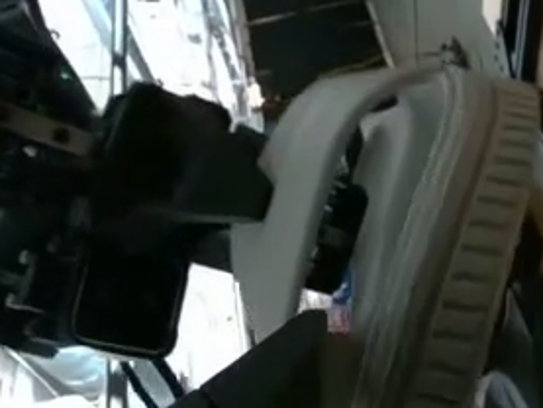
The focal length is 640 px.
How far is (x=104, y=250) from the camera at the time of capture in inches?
11.08

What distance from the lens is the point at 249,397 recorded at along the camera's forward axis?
74mm

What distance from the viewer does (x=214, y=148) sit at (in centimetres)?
24.6

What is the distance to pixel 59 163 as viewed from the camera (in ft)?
0.90

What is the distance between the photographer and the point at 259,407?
0.07 m

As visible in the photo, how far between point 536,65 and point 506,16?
0.223 ft

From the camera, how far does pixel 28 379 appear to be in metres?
3.40

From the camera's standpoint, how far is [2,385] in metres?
3.38

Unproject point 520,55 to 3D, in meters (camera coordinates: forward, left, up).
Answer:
(0.728, -0.297, 0.178)

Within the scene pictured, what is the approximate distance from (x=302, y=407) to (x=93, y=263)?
212 mm

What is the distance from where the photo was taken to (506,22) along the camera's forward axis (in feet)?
2.42

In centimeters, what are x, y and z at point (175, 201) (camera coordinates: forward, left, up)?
(25.1, 3.5, 0.1)

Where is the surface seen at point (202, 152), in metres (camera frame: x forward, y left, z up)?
(0.246, 0.024, 0.019)

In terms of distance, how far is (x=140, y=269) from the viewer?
28.6 centimetres
